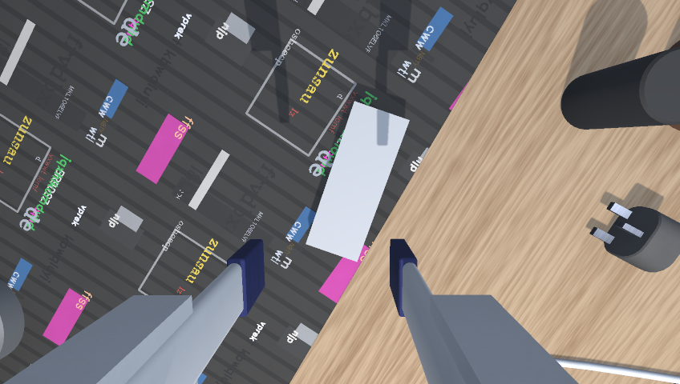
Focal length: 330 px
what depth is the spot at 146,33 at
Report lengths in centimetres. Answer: Around 26 centimetres.
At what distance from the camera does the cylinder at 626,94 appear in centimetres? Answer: Around 19 centimetres.
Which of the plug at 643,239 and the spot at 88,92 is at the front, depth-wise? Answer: The plug at 643,239.
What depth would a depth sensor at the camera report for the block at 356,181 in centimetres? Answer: Around 24 centimetres.
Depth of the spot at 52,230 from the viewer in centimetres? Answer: Around 29 centimetres.
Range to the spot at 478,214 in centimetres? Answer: Around 26 centimetres.
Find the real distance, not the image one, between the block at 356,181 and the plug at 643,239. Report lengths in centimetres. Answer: Around 20 centimetres.
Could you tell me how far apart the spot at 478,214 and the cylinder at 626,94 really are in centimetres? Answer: Around 12 centimetres.
